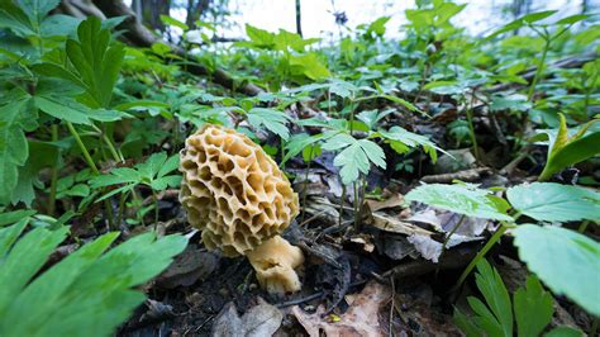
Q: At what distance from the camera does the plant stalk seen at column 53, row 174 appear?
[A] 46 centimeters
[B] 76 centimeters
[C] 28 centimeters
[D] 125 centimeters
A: [C]
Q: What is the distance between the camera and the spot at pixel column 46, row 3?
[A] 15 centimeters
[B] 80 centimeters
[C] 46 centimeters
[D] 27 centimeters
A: [D]
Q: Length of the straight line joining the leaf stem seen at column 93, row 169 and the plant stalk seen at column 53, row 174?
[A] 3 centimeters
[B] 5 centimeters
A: [B]
